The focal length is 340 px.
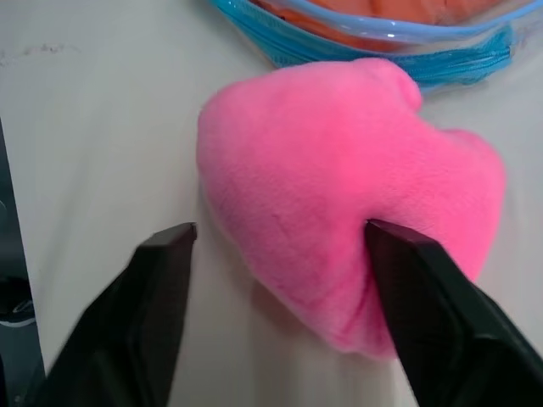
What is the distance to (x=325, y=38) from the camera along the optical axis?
0.445ft

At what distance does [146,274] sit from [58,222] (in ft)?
0.336

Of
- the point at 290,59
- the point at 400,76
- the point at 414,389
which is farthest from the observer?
the point at 290,59

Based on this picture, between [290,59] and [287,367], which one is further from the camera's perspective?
[290,59]

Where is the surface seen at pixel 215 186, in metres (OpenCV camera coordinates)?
(-0.014, -0.004, 0.093)

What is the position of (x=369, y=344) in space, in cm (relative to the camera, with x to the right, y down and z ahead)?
(2.9, 4.0, 9.4)

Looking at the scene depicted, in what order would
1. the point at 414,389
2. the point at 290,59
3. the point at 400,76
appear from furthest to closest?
1. the point at 290,59
2. the point at 400,76
3. the point at 414,389

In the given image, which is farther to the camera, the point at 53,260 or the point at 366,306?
the point at 53,260

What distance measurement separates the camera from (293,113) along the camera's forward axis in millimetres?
90

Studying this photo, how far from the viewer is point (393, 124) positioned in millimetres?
95

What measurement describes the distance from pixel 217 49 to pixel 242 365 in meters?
0.153

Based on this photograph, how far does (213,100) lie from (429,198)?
0.226 feet

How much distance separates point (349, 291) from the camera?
3.56 inches

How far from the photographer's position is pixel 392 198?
9.2 cm

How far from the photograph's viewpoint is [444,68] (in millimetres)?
136

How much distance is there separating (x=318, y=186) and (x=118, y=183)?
105 millimetres

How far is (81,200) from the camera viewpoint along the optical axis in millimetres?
151

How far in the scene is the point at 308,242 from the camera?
8.7 cm

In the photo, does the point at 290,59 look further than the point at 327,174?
Yes

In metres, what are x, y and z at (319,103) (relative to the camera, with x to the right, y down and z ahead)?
(0.014, -0.027, 0.091)

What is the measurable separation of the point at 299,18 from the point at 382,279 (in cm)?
11.2

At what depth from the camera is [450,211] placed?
0.095 metres
